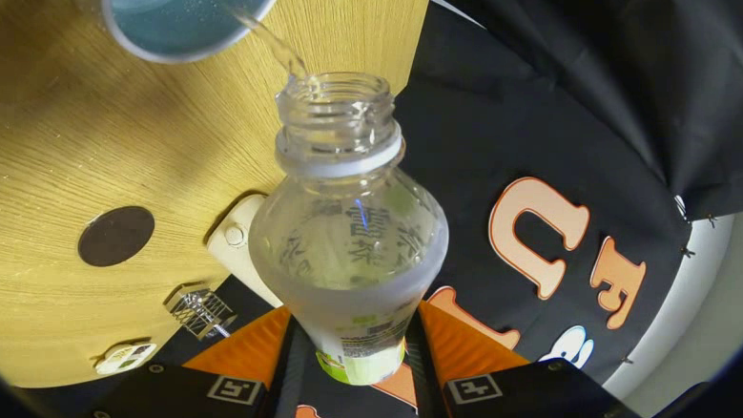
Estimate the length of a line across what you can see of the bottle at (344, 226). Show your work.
Physical size ≈ 5.8 cm
Edges: (259, 208), (446, 248)
Size in pixels = √((446 − 259)² + (248 − 208)²) = 191 px
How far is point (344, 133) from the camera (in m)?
0.072
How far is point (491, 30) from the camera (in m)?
0.842
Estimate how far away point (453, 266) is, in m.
0.666
